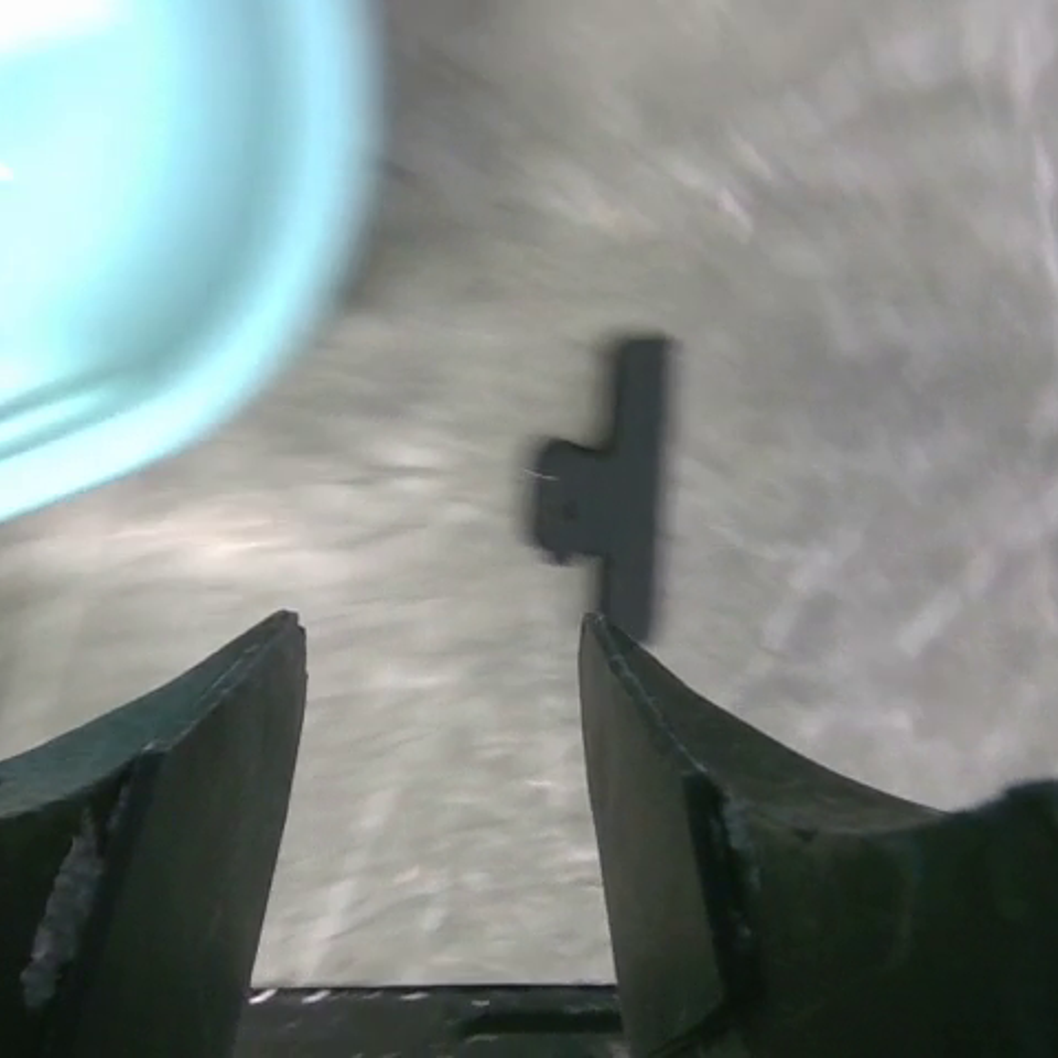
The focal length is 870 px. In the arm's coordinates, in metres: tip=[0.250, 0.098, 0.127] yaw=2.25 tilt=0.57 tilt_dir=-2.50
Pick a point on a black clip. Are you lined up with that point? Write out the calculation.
Black clip: pixel (594, 494)
Where the gripper would land: (449, 456)
Error right in the picture ≈ 0.045 m
Error up in the picture ≈ -0.009 m
Picture right, in the arm's axes = (cos(yaw), sin(yaw)) = (cos(2.25), sin(2.25)) = (-0.628, 0.778)
Picture up, in the arm's axes = (-sin(yaw), cos(yaw)) = (-0.778, -0.628)
Move = error right × picture right + error up × picture up = 0.045 × (-0.628, 0.778) + (-0.009) × (-0.778, -0.628) = (-0.021, 0.041) m
Goal = tip + move = (0.250, 0.098) + (-0.021, 0.041) = (0.229, 0.139) m
Distance to move = √((-0.021)² + 0.041²) = 0.046 m
Lined up (within 0.02 m)? 0.046 ≥ 0.02, so no
